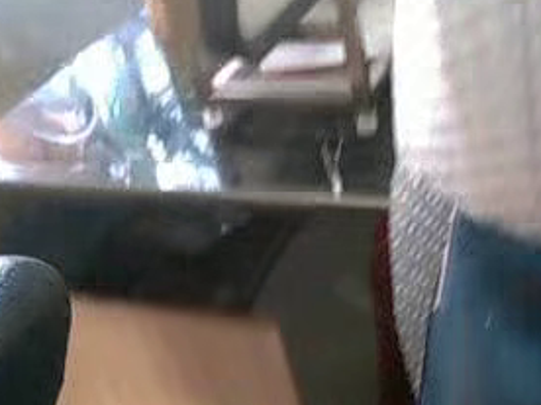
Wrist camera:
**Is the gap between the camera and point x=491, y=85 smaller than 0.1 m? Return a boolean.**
false

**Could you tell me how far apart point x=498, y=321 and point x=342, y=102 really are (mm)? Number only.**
225

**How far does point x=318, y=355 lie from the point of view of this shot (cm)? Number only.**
47.3

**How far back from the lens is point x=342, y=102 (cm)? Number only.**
47.7

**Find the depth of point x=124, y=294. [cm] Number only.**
52.5

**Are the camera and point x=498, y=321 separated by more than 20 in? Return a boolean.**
false

